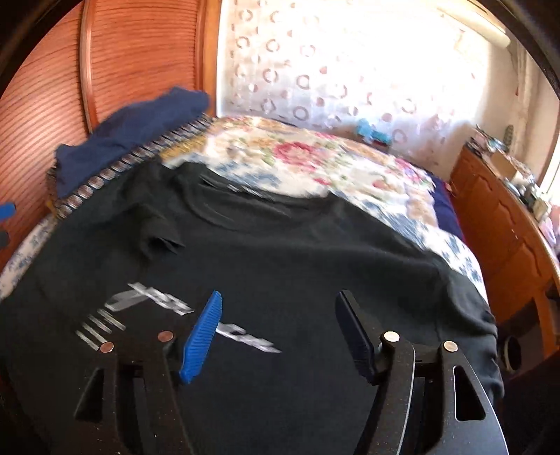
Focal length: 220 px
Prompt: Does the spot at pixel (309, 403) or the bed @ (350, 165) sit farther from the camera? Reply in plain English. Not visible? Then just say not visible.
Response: Ranking the spot at pixel (309, 403) and the bed @ (350, 165) by depth, the farther comes out as the bed @ (350, 165).

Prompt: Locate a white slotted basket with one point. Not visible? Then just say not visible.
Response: not visible

